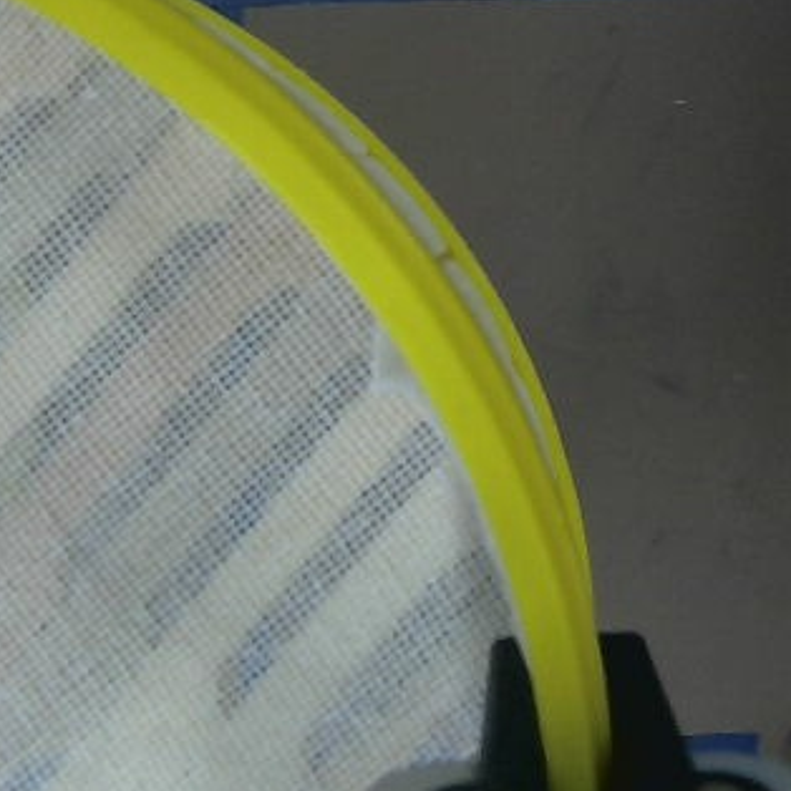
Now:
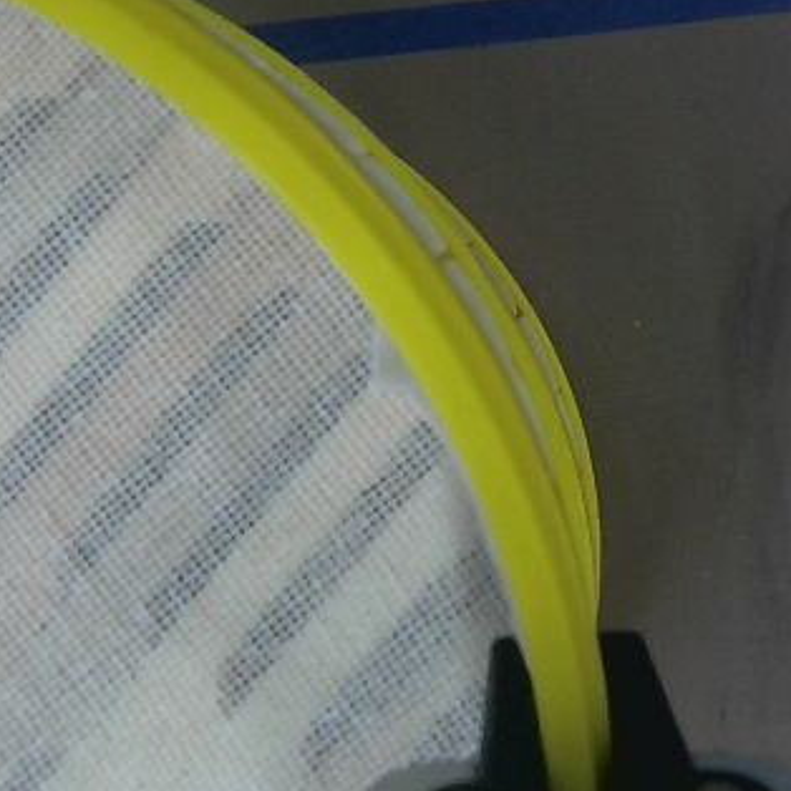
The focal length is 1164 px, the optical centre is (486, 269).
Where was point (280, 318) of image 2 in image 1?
moved
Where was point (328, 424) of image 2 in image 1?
moved
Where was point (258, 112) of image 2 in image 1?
moved
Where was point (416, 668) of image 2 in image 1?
moved
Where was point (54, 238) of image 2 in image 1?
moved
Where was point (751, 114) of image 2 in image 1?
hidden
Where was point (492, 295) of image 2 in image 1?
moved
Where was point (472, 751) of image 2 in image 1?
moved
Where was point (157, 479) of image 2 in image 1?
moved
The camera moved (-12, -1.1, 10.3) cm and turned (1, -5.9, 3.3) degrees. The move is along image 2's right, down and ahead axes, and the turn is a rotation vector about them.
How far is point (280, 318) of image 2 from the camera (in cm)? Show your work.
Same point in image 1: it moved, so can't triangulate
Depth ~ 15.3 cm
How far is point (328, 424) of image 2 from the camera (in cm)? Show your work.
Same point in image 1: it moved, so can't triangulate
Depth ~ 15.5 cm
